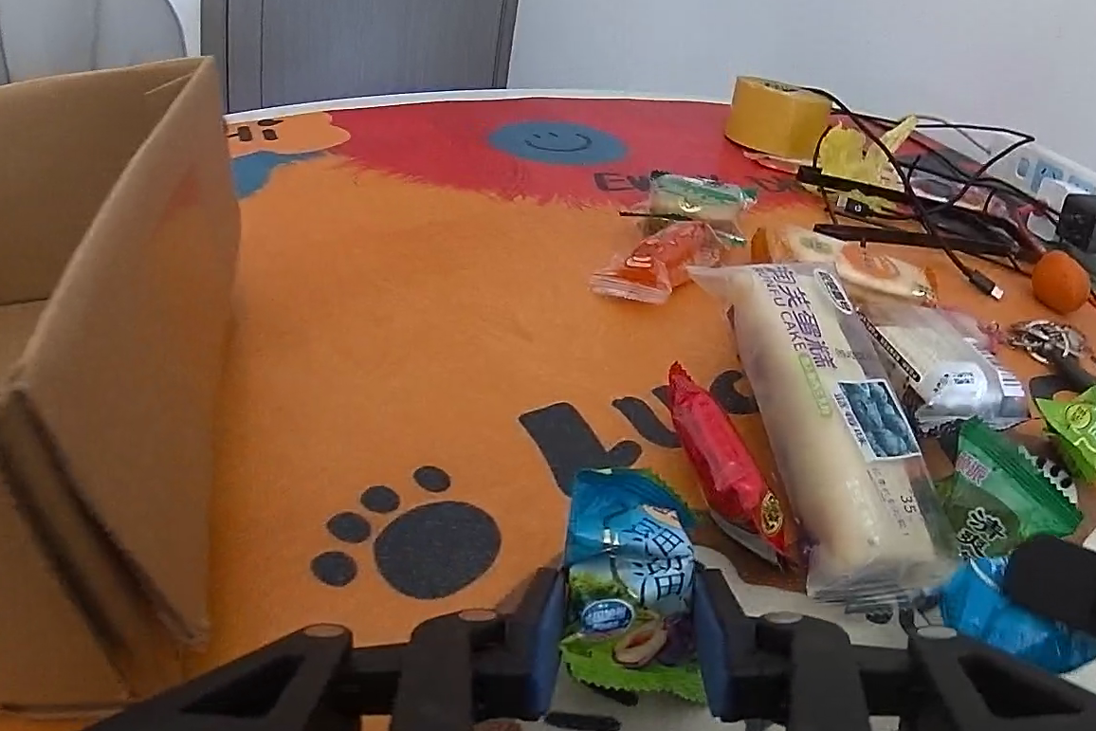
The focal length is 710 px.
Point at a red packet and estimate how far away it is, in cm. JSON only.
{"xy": [730, 470], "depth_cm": 20.2}
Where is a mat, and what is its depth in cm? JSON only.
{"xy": [412, 314], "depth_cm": 27.2}
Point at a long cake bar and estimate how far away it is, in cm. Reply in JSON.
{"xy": [825, 428], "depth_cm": 20.5}
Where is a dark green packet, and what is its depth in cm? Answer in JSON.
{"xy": [1009, 495], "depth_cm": 19.4}
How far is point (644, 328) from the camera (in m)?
0.291
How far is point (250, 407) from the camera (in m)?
0.215
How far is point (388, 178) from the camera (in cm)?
36.7
